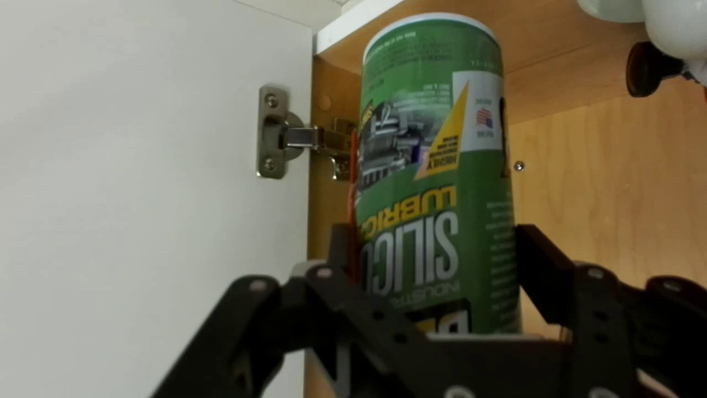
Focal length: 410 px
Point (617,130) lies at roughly 15.8 in from the camera.
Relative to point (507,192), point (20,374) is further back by 1.7 in.
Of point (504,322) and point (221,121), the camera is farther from point (221,121).
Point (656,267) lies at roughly 14.4 in from the camera.
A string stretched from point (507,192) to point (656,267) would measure 12.3 in.
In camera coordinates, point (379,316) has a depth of 3.7 in.
